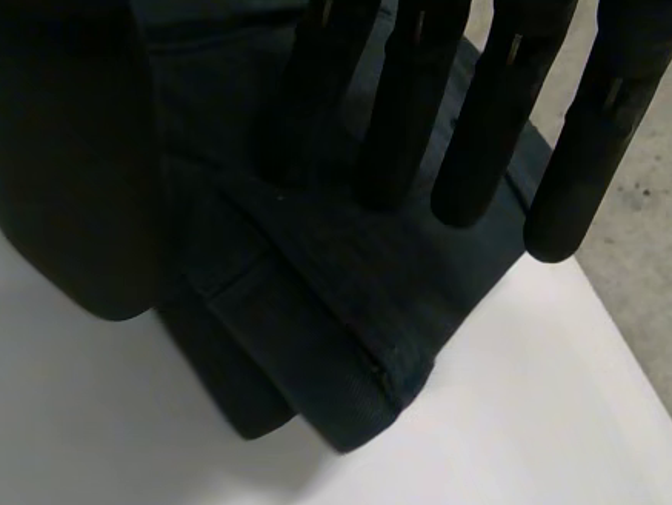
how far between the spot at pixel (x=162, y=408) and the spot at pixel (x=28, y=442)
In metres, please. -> It's about 0.03m.
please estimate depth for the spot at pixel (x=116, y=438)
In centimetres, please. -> It's 11cm away.
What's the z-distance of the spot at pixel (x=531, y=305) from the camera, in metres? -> The depth is 0.35m.
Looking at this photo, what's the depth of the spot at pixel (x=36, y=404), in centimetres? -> 10cm from the camera.
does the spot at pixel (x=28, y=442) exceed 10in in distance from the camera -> no
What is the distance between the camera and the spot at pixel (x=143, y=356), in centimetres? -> I'd say 13cm.
